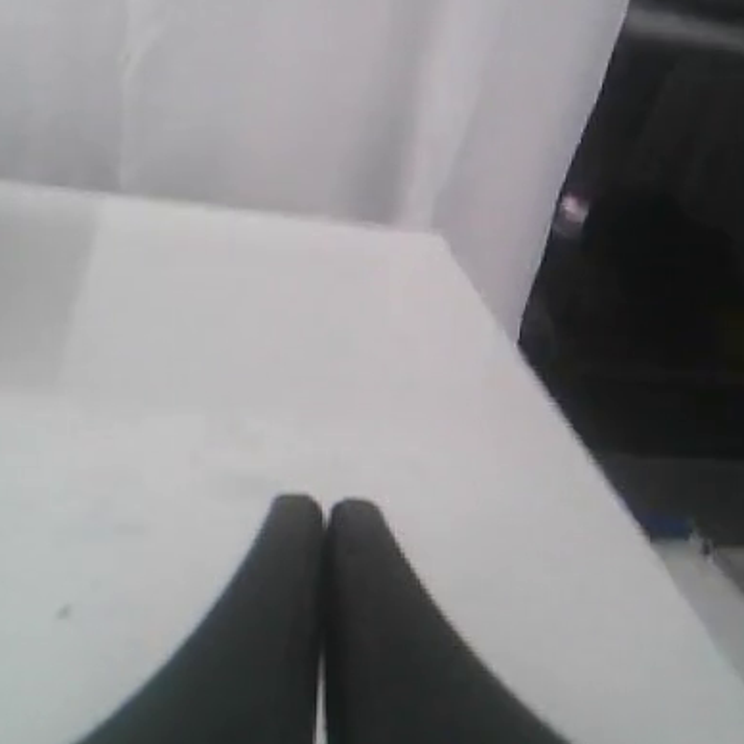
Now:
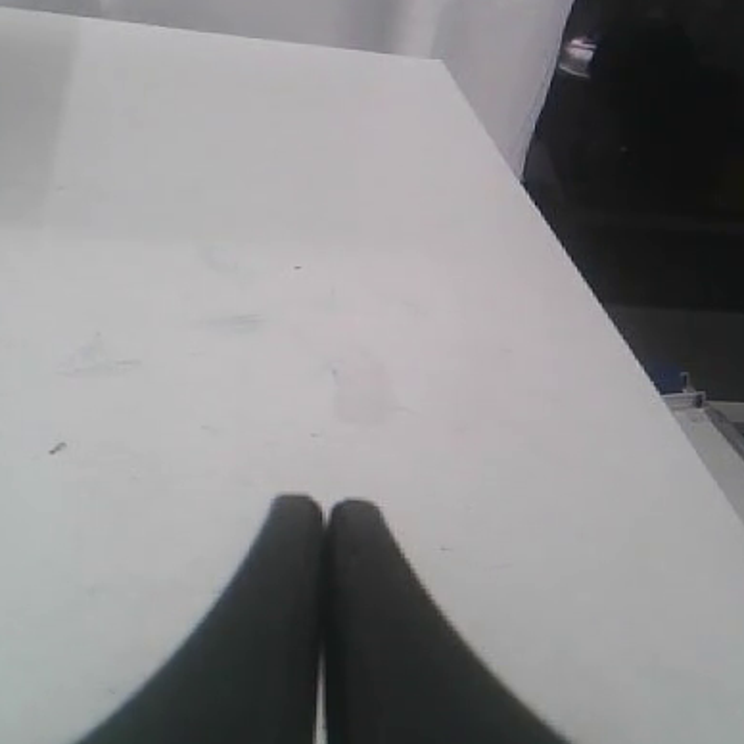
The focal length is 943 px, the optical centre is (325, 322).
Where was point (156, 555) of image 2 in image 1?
hidden
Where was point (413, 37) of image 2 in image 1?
[413, 210]
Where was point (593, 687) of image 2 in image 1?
out of view
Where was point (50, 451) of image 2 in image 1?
[58, 616]
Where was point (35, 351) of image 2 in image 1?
[46, 516]
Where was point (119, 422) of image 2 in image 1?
[125, 587]
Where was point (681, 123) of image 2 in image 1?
[673, 272]
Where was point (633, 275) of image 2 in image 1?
[635, 420]
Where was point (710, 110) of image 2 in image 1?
[700, 260]
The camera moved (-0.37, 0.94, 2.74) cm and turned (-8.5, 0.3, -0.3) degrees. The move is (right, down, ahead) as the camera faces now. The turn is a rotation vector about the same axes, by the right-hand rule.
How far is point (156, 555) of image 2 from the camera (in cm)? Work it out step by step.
Match in image 1: hidden, so can't triangulate
Depth ≈ 31.1 cm
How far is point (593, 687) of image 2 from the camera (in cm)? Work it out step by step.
Match in image 1: out of view, so can't triangulate
Depth ≈ 29.8 cm
